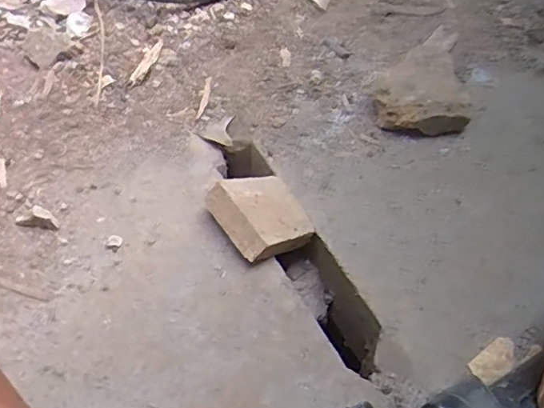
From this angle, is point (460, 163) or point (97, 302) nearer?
point (97, 302)

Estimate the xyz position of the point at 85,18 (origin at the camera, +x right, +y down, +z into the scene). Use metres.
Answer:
(-0.156, -0.155, 0.466)

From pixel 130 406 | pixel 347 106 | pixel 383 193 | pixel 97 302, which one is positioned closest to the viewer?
pixel 130 406

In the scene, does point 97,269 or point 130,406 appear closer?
point 130,406

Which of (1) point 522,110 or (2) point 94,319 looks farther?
(1) point 522,110

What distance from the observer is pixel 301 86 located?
44.9 cm

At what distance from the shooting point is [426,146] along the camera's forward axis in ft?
1.382

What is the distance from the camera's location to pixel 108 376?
0.327 m

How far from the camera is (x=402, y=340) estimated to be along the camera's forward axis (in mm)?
345

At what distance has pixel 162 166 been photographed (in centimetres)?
41.1

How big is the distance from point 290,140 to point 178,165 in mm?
86

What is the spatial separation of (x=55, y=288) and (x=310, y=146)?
0.205 metres

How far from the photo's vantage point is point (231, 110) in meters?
0.438

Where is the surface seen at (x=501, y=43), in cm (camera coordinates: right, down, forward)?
(19.6, -13.7, 47.7)

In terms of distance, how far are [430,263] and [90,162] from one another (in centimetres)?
25.2

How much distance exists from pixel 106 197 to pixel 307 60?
0.200m

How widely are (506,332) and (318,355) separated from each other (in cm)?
11.9

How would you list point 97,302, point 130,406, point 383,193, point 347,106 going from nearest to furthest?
point 130,406, point 97,302, point 383,193, point 347,106

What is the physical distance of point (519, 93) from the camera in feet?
1.495

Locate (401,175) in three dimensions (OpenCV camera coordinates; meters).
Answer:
(0.095, -0.021, 0.411)

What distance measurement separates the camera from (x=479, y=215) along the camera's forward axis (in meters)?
0.392

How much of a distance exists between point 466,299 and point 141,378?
0.688 feet

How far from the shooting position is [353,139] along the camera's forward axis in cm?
42.6
